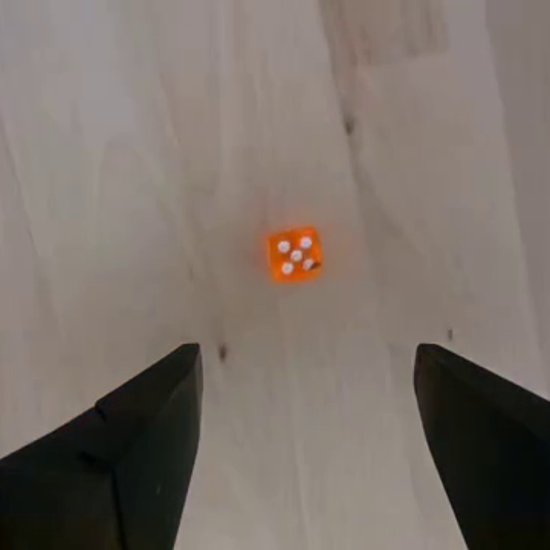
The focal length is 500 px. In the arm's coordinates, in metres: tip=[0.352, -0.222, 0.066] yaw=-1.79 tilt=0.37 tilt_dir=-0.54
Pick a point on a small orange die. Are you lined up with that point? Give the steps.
Small orange die: at (295, 243)
Spot straight below the gripper: (273, 343)
Offset right in the image ≈ 0.006 m
Offset up in the image ≈ 0.030 m
Image right, in the arm's axes = (cos(yaw), sin(yaw)) = (cos(-1.79), sin(-1.79)) = (-0.217, -0.976)
Image up, in the arm's axes = (-sin(yaw), cos(yaw)) = (0.976, -0.217)
Move = offset right * image right + offset up * image up = 0.006 * (-0.217, -0.976) + 0.030 * (0.976, -0.217) = (0.028, -0.012) m
Goal = tip + move = (0.352, -0.222) + (0.028, -0.012) = (0.380, -0.234) m
Length of the move = sqrt(0.028^2 + (-0.012)^2) = 0.030 m
Lined up (within 0.02 m)? 0.030 >= 0.02, so no
